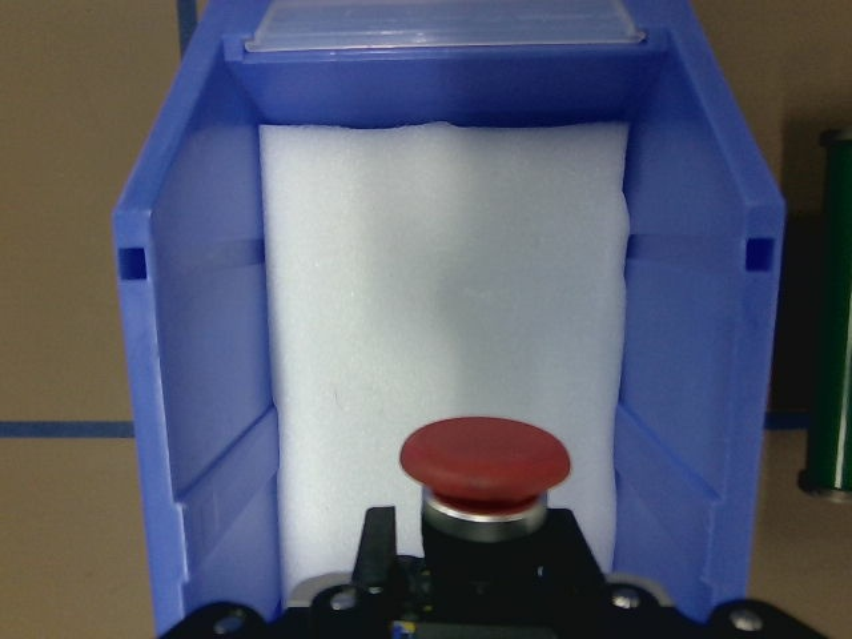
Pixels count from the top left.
A grasp on the red button located at <493, 462> requires a jaw opening of about 3.8 centimeters.
The blue bin located at <706, 205> lies at a distance from the red button located at <493, 462> of about 13.3 centimeters.
Of the red button located at <493, 462> and the blue bin located at <706, 205>, the one with the larger depth is the blue bin.
